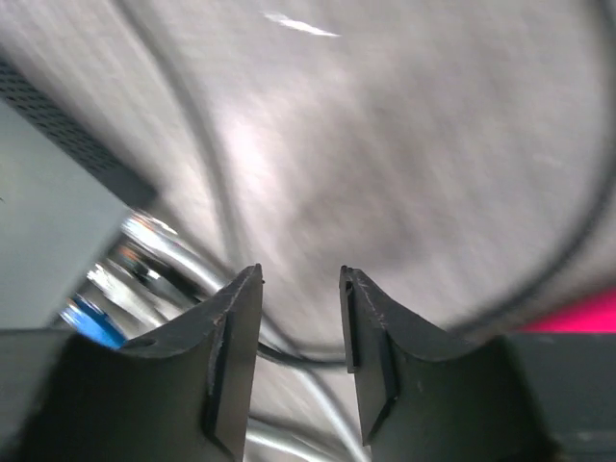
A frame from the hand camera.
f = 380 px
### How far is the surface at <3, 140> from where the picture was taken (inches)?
The surface at <3, 140> sits about 6 in away.

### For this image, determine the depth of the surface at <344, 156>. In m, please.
0.16 m or so.

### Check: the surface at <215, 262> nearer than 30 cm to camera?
yes

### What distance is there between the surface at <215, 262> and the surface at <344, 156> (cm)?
Approximately 8 cm.

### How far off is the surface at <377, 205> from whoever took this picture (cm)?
Roughly 17 cm.

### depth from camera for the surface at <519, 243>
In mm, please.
Roughly 164 mm.

